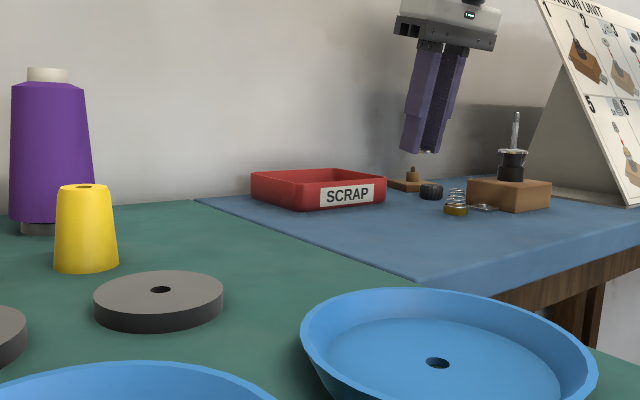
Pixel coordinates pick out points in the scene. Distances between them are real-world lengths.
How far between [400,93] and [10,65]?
459 millimetres

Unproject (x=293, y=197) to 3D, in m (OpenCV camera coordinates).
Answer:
(-0.024, -0.002, 0.468)

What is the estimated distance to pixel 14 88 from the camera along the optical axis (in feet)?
1.128

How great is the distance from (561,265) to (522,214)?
105 mm

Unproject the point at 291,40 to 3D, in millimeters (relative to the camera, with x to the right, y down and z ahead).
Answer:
(-32, -178, 571)

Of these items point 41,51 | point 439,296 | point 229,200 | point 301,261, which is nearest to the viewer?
point 439,296

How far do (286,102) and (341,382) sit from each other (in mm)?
459

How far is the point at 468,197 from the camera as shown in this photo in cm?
55.1

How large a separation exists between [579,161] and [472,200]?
9.14 inches

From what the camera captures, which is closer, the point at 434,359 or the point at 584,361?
the point at 584,361

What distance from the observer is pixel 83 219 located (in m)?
0.281

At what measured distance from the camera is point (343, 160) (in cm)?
65.0

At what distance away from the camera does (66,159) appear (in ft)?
1.156

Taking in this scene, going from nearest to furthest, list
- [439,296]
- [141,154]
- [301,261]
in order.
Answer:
[439,296] → [301,261] → [141,154]

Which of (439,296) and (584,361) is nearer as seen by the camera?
(584,361)

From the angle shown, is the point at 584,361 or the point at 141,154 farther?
the point at 141,154

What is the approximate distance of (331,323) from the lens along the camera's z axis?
212mm

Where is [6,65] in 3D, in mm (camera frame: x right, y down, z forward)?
(-249, -107, 407)

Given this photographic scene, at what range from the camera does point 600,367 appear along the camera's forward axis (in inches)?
7.94

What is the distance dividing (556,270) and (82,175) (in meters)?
0.368

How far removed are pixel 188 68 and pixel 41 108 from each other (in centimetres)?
18.3

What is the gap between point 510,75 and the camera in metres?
0.855

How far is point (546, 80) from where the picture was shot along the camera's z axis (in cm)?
93.1
